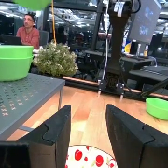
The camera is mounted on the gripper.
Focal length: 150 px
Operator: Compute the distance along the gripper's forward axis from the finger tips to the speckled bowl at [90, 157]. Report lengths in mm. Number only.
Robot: 104
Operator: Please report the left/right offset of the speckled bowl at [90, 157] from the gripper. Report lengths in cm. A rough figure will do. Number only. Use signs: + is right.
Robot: +2
